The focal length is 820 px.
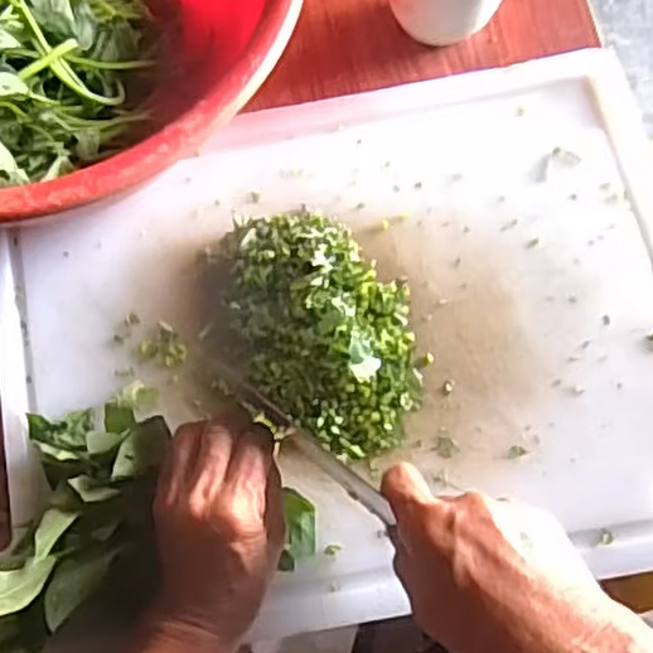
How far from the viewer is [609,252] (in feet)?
1.82

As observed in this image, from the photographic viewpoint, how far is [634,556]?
0.50m

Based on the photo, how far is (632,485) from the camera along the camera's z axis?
51.2 centimetres

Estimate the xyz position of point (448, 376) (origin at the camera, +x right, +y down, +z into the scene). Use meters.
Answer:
(0.073, 0.031, 0.519)

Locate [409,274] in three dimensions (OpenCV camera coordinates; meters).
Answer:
(0.052, -0.034, 0.540)

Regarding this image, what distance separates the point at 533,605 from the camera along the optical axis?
35.3cm

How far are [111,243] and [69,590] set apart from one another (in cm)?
21.9

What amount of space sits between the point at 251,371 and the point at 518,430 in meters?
0.17

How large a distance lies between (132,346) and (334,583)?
188 mm

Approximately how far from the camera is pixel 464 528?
0.37 metres

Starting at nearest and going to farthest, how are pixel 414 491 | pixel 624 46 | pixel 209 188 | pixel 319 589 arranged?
pixel 414 491
pixel 319 589
pixel 209 188
pixel 624 46

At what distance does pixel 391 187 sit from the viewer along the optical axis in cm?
56.0

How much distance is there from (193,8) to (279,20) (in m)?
0.15

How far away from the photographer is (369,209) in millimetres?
553

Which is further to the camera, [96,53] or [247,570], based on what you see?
[96,53]

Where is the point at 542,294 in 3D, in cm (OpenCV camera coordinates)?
(13.5, -2.0, 54.3)

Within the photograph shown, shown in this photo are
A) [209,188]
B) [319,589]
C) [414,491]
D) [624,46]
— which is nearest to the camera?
[414,491]

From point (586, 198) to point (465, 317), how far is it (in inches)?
4.64

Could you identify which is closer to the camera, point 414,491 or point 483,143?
point 414,491

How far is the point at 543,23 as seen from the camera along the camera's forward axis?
61.6 centimetres

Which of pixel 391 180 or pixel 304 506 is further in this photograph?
pixel 391 180

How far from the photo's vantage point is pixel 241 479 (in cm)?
41.9

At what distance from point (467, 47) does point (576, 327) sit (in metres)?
0.22
